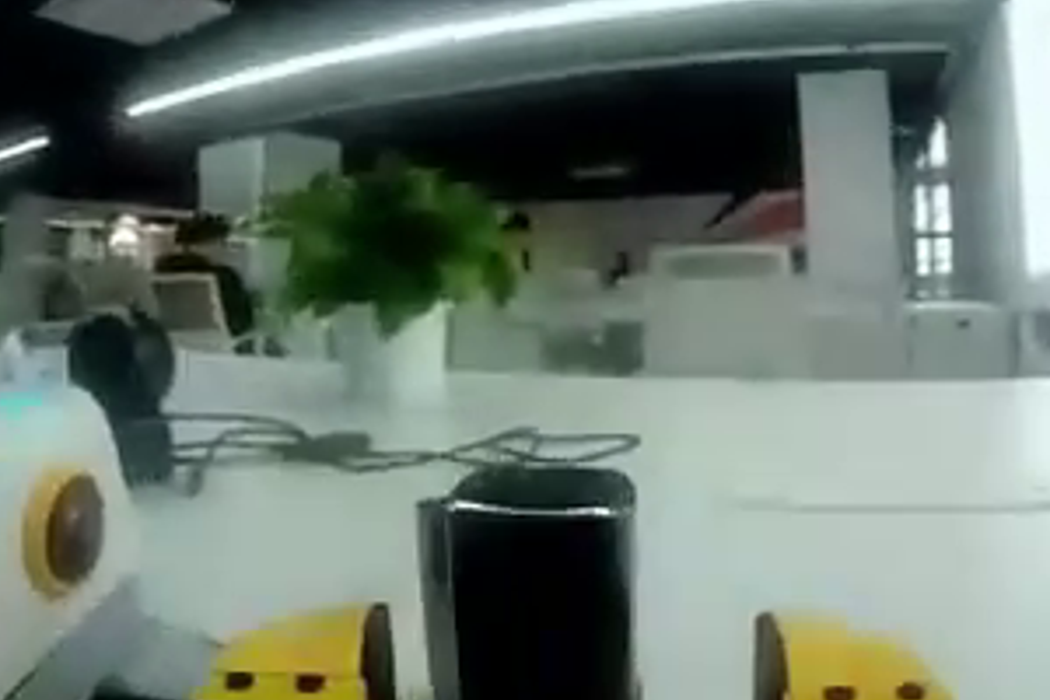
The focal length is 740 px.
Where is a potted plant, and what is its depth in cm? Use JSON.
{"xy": [393, 239], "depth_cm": 83.0}
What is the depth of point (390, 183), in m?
0.855
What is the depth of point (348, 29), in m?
4.256
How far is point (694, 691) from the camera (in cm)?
24.6
